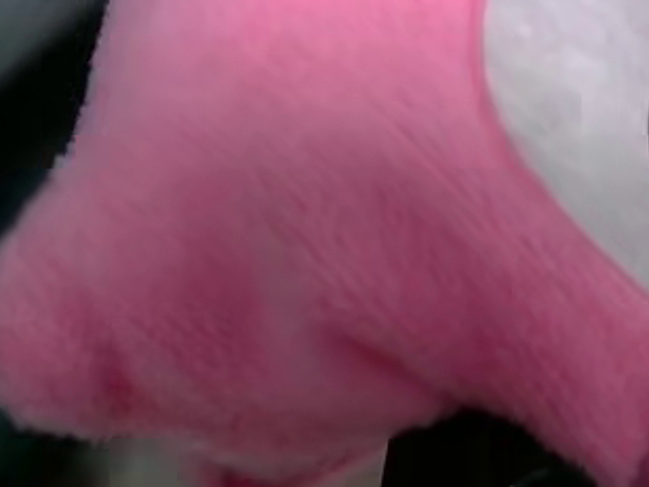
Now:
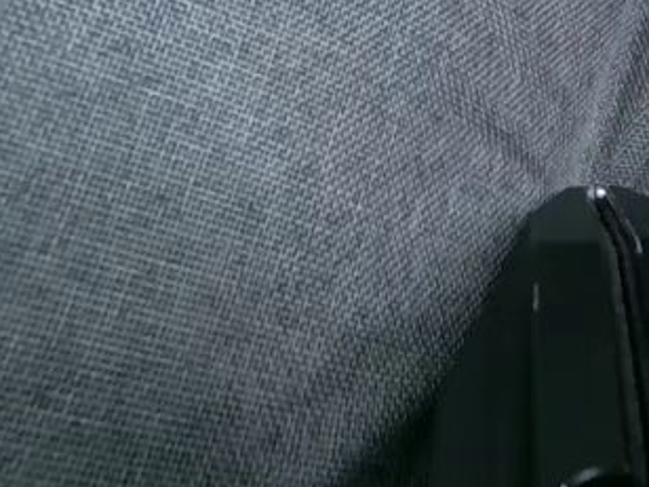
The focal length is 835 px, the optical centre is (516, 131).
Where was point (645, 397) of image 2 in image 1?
on the gripper
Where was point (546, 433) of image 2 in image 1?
on the gripper
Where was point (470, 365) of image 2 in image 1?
on the gripper
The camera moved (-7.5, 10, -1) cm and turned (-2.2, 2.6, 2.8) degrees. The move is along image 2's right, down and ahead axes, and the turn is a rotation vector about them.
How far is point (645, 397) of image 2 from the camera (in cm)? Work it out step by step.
Same point in image 1: it moves with the camera, so can't triangulate
Depth by eye ≈ 6.2 cm
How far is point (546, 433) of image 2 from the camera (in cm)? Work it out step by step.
Same point in image 1: it moves with the camera, so can't triangulate
Depth by eye ≈ 5.9 cm
